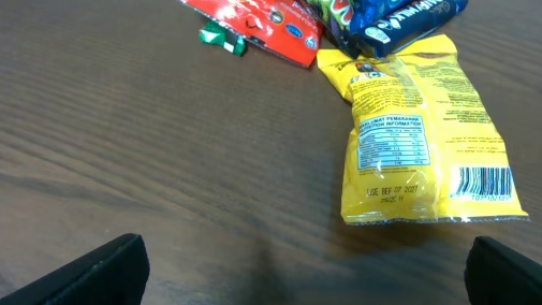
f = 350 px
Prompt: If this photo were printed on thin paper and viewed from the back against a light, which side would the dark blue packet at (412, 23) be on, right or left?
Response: left

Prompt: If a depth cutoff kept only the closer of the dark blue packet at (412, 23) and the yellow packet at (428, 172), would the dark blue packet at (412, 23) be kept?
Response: no

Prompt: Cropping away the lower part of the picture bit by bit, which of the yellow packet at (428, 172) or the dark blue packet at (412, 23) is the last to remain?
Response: the dark blue packet

